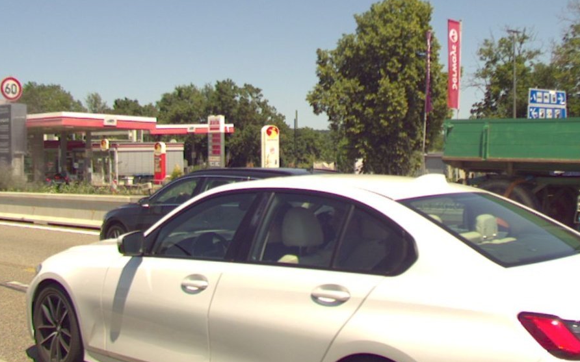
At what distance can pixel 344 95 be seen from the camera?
3558 centimetres

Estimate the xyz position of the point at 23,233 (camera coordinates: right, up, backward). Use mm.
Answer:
(-6242, -1190, -15324)

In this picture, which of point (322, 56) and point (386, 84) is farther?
point (322, 56)

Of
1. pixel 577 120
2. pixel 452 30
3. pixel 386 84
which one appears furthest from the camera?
pixel 386 84

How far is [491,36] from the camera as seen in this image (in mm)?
53186

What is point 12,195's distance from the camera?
18.4 metres

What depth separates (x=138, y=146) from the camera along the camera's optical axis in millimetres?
55426

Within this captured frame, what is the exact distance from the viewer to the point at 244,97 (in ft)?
257

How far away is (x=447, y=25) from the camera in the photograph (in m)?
30.0

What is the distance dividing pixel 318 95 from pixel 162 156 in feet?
67.8

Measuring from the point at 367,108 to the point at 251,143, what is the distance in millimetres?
43077

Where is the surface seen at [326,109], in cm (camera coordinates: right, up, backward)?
(205, 393, -3624)

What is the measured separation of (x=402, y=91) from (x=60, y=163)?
2784 centimetres

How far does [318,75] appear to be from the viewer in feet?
121

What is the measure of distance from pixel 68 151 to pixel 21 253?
161 feet

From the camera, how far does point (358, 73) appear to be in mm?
38885

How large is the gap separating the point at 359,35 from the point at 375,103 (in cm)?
633

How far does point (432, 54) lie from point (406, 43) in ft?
8.00

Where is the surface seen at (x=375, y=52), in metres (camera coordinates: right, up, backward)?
(4.65, 6.74, -34.70)

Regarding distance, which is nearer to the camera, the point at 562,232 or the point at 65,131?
the point at 562,232

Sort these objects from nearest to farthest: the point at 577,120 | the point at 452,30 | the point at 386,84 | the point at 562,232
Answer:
1. the point at 562,232
2. the point at 577,120
3. the point at 452,30
4. the point at 386,84

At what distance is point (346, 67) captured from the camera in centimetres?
3781
